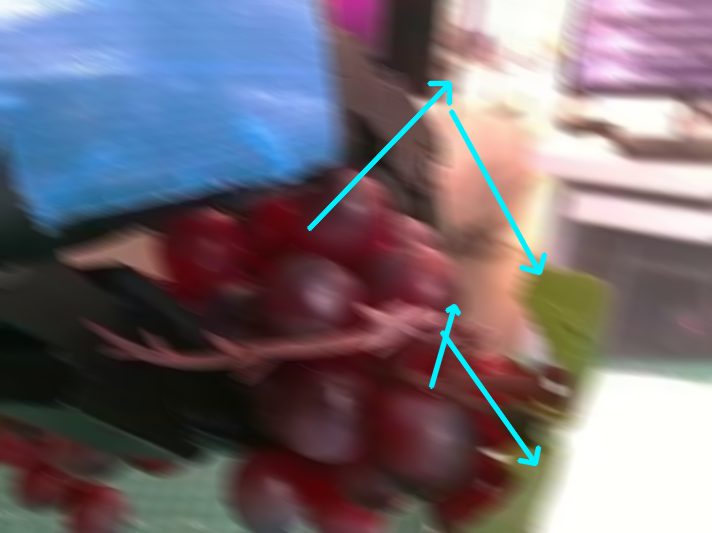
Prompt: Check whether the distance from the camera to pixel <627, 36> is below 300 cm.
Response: Yes

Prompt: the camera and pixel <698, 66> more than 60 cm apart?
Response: Yes

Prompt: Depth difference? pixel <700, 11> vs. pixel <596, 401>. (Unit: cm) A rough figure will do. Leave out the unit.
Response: 77

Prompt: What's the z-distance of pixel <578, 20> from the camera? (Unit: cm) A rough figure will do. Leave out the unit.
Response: 117

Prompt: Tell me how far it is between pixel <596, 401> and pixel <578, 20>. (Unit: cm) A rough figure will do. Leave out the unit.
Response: 109

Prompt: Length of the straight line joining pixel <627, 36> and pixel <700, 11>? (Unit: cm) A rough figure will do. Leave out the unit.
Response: 13

